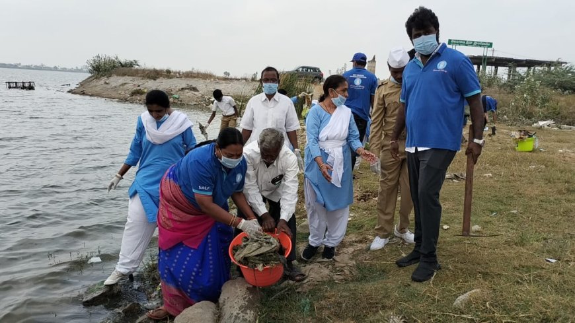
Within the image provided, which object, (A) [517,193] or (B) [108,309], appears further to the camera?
(A) [517,193]

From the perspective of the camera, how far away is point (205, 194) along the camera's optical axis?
121 inches

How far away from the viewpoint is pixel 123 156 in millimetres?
11789

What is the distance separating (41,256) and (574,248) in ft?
19.5

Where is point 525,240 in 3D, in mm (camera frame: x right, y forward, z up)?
(2234, 3807, -744)

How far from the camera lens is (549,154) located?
8.21 m

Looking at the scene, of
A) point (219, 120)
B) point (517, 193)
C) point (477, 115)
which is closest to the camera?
point (477, 115)

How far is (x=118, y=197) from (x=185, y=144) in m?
4.31

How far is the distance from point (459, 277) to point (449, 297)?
1.14ft

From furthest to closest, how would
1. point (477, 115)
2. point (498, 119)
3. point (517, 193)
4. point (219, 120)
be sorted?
point (219, 120)
point (498, 119)
point (517, 193)
point (477, 115)

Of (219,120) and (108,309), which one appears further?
(219,120)

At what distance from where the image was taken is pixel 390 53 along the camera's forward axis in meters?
3.92

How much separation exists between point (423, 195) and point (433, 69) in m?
0.94

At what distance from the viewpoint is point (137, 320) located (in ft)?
11.9

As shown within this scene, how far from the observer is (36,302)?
417cm

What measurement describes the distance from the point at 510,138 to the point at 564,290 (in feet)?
29.4

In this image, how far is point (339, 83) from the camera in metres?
3.77

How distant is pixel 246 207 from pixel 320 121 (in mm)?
1066

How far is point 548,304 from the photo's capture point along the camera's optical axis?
2600 millimetres

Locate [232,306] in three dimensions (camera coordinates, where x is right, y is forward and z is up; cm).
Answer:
(-40, 296, -106)

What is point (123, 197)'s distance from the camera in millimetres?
7883

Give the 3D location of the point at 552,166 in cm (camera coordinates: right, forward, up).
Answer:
(458, 700, -9)
